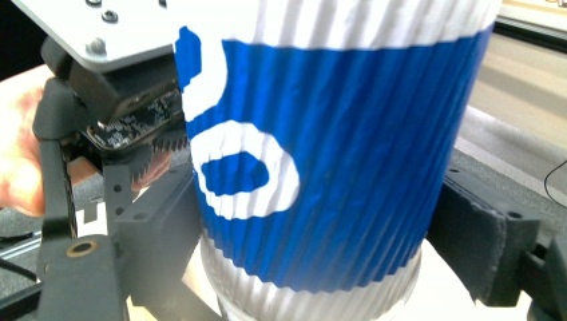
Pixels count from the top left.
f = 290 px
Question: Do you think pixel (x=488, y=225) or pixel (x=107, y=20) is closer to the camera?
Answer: Pixel (x=488, y=225)

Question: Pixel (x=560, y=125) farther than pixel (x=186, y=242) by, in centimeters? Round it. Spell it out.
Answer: One hundred fifteen centimetres

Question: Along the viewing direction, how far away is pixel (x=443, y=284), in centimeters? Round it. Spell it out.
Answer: Forty centimetres

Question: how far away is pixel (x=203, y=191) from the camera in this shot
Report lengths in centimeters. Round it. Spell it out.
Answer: Seven centimetres

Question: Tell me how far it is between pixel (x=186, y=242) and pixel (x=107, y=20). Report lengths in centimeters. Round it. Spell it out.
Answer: Eight centimetres

